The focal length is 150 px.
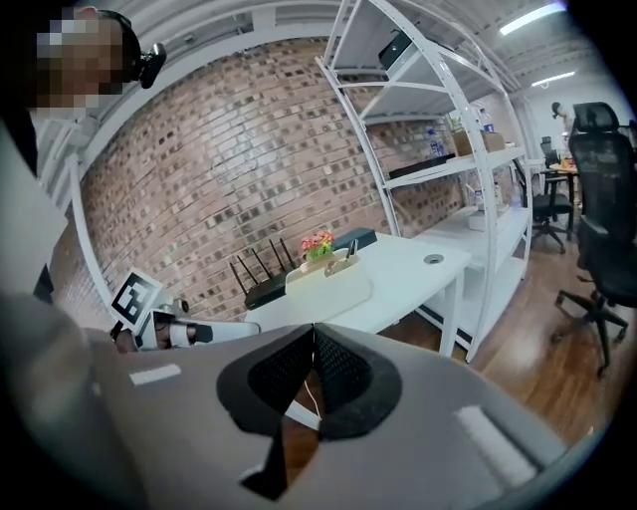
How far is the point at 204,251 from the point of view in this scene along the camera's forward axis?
2.443ft

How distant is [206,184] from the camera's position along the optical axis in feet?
2.200

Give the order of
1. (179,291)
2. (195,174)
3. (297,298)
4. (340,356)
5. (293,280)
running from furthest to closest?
(179,291), (195,174), (293,280), (297,298), (340,356)

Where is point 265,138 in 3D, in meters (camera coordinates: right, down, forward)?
(-0.278, -0.609, 0.674)

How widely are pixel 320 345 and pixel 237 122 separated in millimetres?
1041

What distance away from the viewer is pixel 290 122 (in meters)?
0.673

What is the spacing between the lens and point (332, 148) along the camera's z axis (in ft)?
2.451

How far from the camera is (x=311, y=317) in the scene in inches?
14.48

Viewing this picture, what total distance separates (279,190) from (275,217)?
14.5cm

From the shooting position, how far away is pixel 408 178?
23.47 inches

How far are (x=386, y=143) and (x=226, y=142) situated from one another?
948 millimetres

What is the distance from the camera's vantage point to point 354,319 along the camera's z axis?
0.349 meters

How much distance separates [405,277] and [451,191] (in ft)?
3.728

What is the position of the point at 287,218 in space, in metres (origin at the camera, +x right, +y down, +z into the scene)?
(-0.162, -0.182, 0.794)

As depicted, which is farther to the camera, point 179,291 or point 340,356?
point 179,291

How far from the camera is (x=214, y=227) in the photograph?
730 mm

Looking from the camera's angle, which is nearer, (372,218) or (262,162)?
(262,162)

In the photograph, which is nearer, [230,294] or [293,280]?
[293,280]

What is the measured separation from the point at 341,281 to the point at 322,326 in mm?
259

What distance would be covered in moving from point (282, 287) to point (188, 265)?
2.095 feet

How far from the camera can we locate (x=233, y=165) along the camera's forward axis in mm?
678

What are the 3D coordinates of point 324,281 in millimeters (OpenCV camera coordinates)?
(18, 67, 344)

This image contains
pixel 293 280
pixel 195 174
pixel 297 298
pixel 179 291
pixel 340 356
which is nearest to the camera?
pixel 340 356
